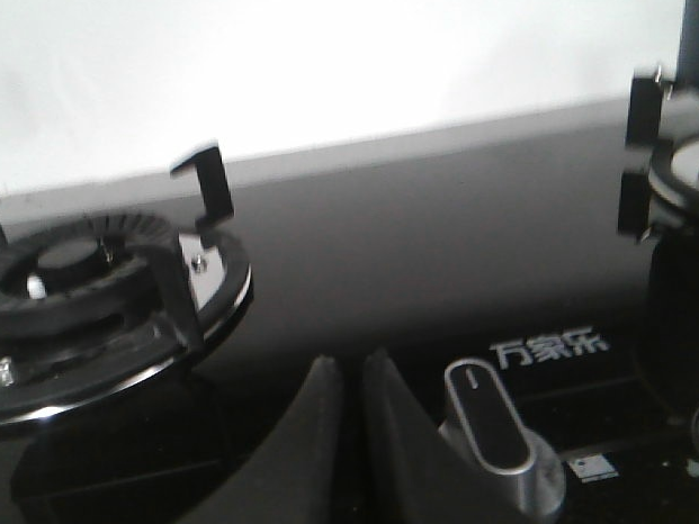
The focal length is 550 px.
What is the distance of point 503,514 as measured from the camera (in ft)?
0.21

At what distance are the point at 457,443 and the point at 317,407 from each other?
7.9cm

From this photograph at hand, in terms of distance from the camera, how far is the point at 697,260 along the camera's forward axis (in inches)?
11.29

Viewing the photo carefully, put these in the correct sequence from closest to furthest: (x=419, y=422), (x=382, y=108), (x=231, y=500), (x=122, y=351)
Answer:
(x=231, y=500) < (x=419, y=422) < (x=122, y=351) < (x=382, y=108)

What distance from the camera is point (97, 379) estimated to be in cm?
24.7

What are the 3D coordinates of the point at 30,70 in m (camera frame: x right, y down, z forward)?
(-0.276, -0.167, 0.482)

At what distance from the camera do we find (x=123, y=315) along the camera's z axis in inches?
11.09

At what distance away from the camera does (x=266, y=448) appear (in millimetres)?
79

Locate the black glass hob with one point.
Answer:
[422, 252]

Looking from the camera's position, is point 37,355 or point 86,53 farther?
point 86,53

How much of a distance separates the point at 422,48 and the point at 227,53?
18.2 centimetres

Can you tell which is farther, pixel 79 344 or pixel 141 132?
pixel 141 132

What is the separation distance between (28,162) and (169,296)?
0.37 metres

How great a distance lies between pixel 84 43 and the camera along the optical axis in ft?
1.57

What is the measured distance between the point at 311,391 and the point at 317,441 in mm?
15

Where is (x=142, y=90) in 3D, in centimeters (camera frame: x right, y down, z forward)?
(-18.8, -15.6, 50.3)

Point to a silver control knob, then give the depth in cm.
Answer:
(493, 430), 14.6 cm

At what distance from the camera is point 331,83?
52.8cm

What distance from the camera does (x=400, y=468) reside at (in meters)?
0.07
